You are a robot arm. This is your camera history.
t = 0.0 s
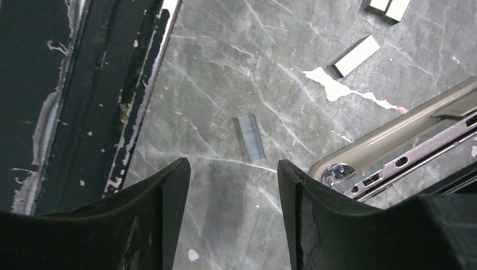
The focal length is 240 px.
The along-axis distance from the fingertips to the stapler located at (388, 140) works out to 3.2 cm.
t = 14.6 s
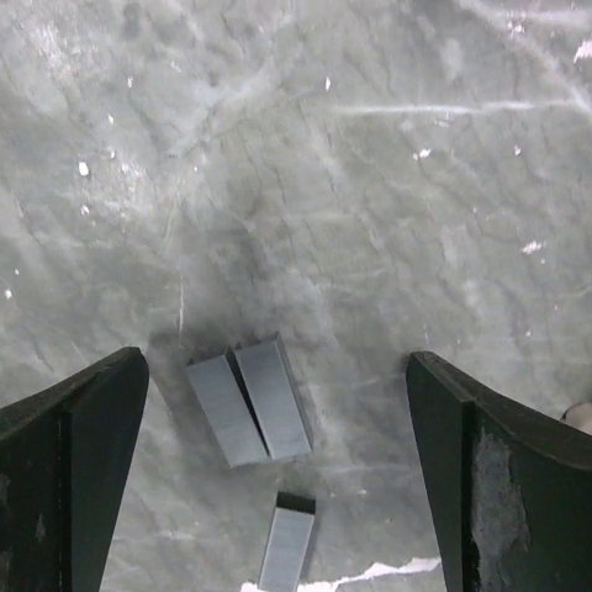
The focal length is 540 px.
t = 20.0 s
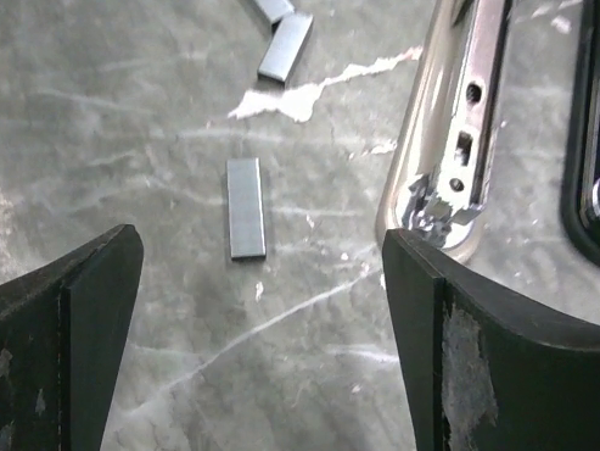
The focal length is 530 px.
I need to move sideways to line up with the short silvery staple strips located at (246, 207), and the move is 0.7 cm to the left.
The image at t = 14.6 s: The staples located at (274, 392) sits 0.9 cm from the gripper's fingertips.
